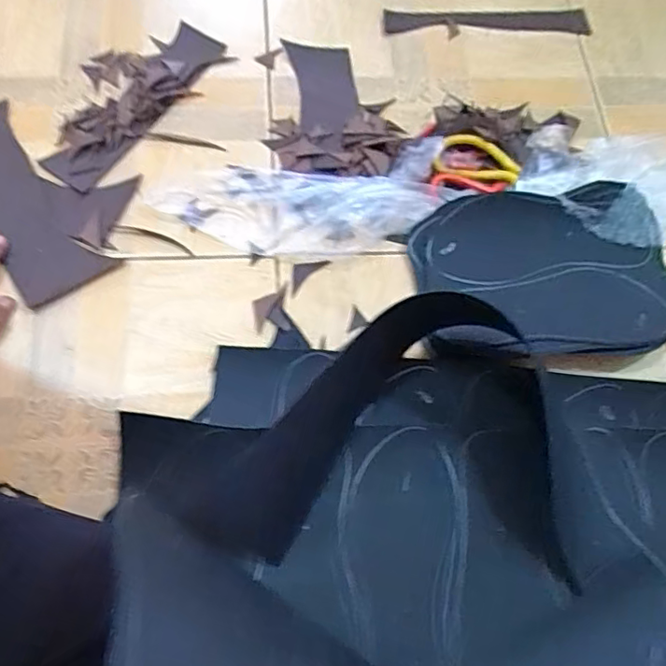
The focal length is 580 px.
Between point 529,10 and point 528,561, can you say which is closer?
point 528,561

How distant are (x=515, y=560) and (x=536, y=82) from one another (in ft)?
1.857

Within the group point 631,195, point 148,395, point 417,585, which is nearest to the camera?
point 417,585

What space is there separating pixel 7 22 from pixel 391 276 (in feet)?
1.888

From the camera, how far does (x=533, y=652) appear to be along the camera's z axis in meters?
0.465

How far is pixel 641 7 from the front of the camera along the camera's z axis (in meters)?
0.840

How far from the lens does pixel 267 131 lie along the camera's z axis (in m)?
0.697

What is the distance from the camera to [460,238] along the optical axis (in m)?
0.634

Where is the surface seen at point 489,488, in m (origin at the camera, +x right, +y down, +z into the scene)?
(0.142, 0.145, 0.530)

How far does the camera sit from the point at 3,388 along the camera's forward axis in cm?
52.6

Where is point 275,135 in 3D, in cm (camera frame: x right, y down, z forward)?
(-7.0, -22.3, 69.3)

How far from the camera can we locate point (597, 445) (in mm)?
559

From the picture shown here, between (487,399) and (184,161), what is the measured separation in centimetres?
41.5

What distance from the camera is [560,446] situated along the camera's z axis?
1.816 feet

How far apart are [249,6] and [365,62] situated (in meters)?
0.174

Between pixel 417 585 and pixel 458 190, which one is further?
pixel 458 190

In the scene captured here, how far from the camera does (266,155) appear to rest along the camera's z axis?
0.682 metres

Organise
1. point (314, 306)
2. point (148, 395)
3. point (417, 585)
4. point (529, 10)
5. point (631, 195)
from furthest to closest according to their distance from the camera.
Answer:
point (529, 10), point (631, 195), point (314, 306), point (148, 395), point (417, 585)

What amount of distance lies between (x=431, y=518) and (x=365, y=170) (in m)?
0.382

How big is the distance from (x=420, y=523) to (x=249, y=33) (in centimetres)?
62.4

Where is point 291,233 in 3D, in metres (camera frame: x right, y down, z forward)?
(-0.046, -0.100, 0.622)

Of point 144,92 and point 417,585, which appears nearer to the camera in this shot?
point 417,585

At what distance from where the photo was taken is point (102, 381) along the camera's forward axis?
1.771 feet
